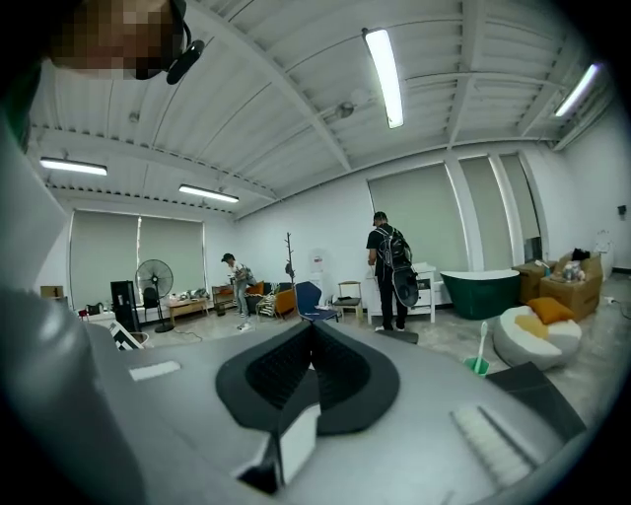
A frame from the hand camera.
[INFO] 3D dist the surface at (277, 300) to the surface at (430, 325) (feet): 8.2
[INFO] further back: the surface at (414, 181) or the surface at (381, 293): surface at (414, 181)
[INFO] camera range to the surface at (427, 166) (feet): 7.0
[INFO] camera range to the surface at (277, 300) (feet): 8.9
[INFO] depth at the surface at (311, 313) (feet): 6.0
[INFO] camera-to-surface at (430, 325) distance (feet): 5.0
